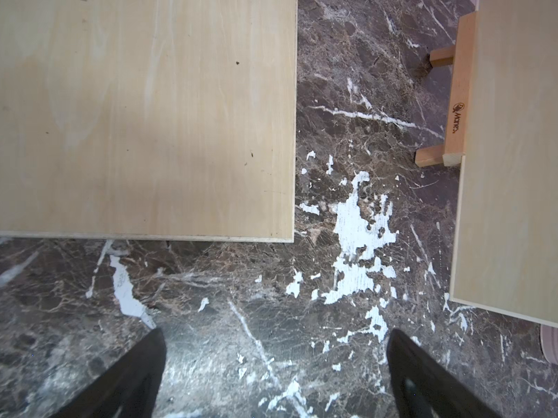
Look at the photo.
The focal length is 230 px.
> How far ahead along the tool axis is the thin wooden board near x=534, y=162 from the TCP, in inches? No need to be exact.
In the pointing direction, the distance still to close between the jaws and the thin wooden board near x=534, y=162 is 6in.
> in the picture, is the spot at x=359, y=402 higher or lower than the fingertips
The spot at x=359, y=402 is lower in the picture.
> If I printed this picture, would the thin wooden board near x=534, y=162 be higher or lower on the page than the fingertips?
In the picture, the thin wooden board near x=534, y=162 appears higher than the fingertips.
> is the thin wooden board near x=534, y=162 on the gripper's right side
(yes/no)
Yes
